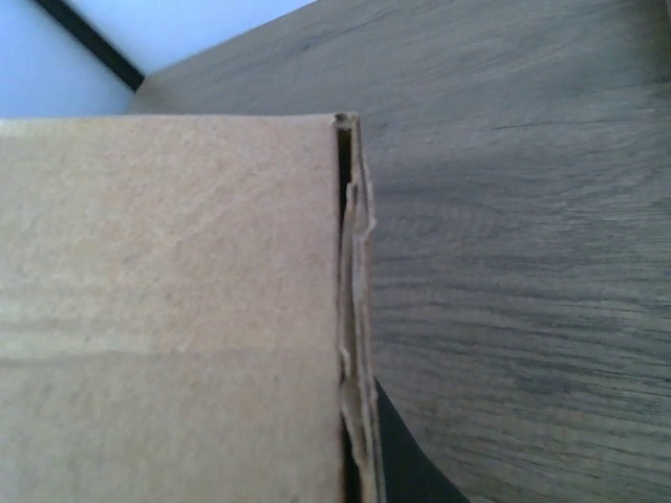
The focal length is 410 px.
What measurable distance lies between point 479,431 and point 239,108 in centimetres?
39.4

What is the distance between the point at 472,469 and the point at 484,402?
0.028m

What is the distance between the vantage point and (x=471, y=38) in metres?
0.304

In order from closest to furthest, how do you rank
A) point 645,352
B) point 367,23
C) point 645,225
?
point 645,352 < point 645,225 < point 367,23

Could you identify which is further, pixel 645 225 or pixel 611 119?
pixel 611 119

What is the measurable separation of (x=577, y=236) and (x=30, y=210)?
0.208 m

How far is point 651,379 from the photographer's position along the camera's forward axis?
15.2 centimetres

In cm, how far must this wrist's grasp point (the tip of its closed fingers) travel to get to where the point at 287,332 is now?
4.5

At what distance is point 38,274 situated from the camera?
0.204 ft

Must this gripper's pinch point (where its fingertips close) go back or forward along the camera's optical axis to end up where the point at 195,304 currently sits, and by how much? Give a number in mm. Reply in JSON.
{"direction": "back", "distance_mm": 37}

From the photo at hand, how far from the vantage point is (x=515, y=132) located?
0.241m

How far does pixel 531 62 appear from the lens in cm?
26.3

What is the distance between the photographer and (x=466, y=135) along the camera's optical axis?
10.21 inches

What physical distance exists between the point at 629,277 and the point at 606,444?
0.070 m

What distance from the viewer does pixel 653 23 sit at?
22.9cm

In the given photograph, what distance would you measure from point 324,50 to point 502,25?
7.16 inches

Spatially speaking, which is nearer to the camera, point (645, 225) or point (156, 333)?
point (156, 333)

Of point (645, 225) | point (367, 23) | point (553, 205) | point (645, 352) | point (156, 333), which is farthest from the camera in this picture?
point (367, 23)

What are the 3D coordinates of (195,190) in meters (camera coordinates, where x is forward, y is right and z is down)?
(0.067, -0.023, -0.010)

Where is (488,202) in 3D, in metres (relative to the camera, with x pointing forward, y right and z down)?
(0.227, 0.086, -0.027)

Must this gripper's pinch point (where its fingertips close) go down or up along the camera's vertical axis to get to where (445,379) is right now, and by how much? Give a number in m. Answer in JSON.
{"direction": "down", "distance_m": 0.026}

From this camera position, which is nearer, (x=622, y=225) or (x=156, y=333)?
(x=156, y=333)

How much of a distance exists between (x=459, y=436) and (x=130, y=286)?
16.2 cm

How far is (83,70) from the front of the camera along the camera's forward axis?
0.672 m

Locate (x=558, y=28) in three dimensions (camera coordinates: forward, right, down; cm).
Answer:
(26.5, 14.7, -14.6)

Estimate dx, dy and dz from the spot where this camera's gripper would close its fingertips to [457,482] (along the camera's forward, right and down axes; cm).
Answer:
(7.3, 5.0, 6.1)

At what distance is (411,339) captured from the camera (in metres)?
0.210
